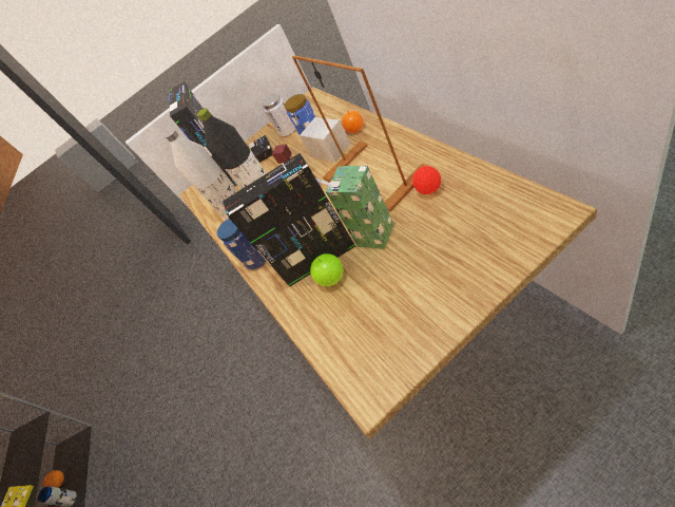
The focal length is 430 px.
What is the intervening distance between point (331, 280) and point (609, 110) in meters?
0.687

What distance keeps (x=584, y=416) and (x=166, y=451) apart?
1690 mm

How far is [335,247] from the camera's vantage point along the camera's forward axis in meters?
1.008

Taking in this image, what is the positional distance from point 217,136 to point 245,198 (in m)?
0.323

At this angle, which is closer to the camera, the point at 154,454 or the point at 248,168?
the point at 248,168

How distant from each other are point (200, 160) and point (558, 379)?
4.434ft

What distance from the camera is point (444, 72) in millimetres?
1237

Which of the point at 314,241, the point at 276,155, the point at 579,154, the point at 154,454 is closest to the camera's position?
the point at 314,241

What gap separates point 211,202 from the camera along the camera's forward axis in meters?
1.203

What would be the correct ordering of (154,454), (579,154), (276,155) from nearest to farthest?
(579,154) → (276,155) → (154,454)

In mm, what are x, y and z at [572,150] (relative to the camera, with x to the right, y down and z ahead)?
(581, -255, 1059)

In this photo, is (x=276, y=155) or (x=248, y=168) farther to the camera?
(x=276, y=155)

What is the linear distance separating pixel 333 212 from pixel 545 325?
1.083 m

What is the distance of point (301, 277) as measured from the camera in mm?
1029

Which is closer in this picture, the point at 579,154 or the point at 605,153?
the point at 605,153

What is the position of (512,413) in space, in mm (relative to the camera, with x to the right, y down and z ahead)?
(598, 547, 1465)

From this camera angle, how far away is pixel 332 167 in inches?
48.35

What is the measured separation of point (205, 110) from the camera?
42.09 inches

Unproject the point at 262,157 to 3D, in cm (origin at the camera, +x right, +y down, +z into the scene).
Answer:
(-24.7, -31.3, 140.4)

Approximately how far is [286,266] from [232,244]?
0.497ft

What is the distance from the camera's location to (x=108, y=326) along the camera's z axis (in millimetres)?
2587

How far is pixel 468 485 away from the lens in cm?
139.1

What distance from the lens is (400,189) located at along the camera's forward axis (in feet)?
3.508
